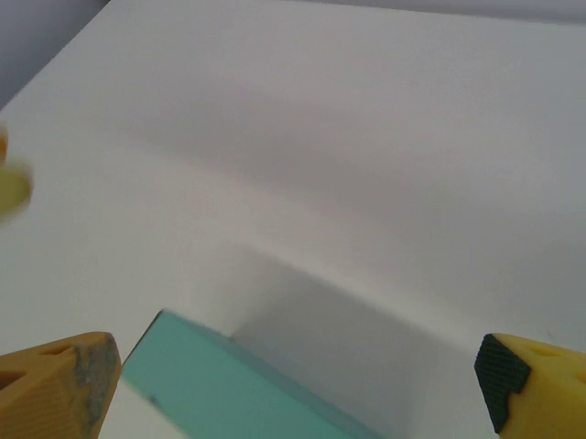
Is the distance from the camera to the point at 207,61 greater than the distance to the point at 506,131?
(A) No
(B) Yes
B
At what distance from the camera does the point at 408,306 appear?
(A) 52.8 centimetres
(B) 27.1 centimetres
B
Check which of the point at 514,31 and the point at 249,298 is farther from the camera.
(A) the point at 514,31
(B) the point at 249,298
A
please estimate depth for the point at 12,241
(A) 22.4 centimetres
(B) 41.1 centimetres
B
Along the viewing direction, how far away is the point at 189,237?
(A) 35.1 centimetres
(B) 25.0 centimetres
A
